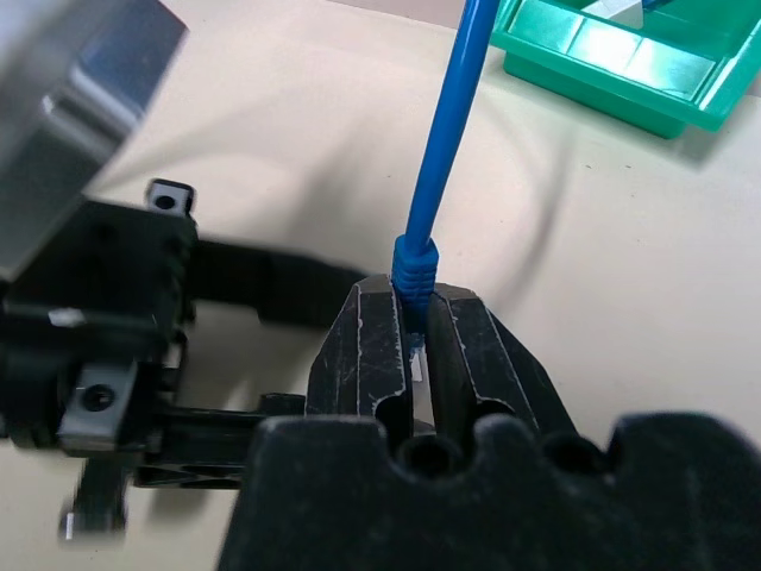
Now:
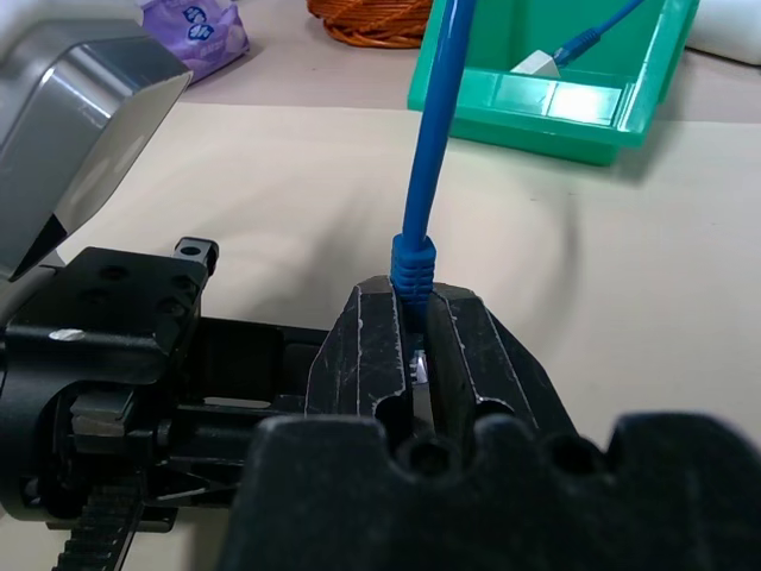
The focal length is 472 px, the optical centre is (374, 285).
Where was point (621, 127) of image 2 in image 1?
[703, 107]
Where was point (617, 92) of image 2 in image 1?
[709, 64]
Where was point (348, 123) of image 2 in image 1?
[401, 38]
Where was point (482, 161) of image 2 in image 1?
[539, 110]
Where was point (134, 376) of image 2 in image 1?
moved
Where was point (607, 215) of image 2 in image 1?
[659, 198]
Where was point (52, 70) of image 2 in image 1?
moved
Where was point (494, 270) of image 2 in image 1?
[536, 240]
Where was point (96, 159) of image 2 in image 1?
moved
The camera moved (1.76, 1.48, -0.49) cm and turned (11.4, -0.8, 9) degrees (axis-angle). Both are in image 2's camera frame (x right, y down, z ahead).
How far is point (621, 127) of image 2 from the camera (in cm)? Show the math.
Match in image 1: (703, 107)
Lens distortion: small
Without the rotation = (703, 107) rotated by (-11.4, 0.8, -9) degrees = (669, 160)
Parallax in x = 669 − 621 = 48 px
Pixels from centre = 669 − 374 = 295 px
Depth = (focal length × move right − pixels from centre × move ahead) / parallax = (472 × 1.76 − 295 × (-0.49)) / 48 = (830.72 − (-144.55)) / 48 = 975.27 / 48 = 20.3 cm
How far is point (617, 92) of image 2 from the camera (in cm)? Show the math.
Match in image 1: (709, 64)
Lens distortion: small
Without the rotation = (709, 64) rotated by (-11.4, 0.8, -9) degrees = (663, 123)
Parallax in x = 663 − 617 = 46 px
Pixels from centre = 663 − 374 = 289 px
Depth = (focal length × move right − pixels from centre × move ahead) / parallax = (472 × 1.76 − 289 × (-0.49)) / 46 = (830.72 − (-141.61)) / 46 = 972.33 / 46 = 21.1 cm
